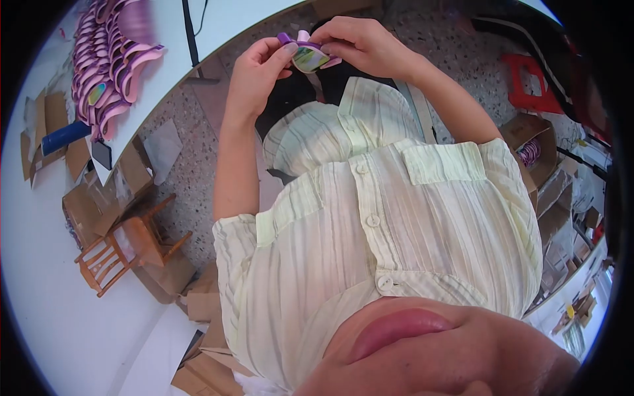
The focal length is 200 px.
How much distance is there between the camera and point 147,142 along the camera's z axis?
1.025 m

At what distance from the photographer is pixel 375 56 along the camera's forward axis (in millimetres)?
181

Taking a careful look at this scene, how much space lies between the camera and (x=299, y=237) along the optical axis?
200 mm

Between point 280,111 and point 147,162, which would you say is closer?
point 280,111

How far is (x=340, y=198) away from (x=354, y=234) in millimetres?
42

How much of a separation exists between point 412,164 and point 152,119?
145.8 cm

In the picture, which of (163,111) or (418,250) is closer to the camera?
(418,250)

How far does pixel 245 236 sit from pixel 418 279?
229mm

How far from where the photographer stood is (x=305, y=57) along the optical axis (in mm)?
290

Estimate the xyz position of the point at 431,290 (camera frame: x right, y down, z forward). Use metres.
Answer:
(0.101, 0.064, 0.136)

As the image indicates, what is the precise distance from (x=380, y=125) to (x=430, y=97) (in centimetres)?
9.2

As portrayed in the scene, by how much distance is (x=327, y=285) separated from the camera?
6.78 inches

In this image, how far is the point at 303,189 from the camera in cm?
21.9

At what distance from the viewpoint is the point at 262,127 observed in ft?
1.456

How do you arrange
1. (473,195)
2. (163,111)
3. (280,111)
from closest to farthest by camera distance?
(473,195) → (280,111) → (163,111)

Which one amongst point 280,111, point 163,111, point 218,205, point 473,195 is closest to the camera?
point 473,195

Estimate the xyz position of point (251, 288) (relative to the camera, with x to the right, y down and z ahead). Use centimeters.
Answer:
(-6.1, 8.1, 20.0)

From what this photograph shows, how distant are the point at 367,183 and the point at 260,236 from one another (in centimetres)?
14.2

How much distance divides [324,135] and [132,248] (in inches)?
63.25

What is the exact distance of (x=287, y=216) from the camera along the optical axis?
219 mm

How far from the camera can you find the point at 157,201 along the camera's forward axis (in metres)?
1.329

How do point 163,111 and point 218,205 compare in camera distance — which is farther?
point 163,111

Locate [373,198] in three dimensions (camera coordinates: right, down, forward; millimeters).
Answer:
(67, -14, 204)
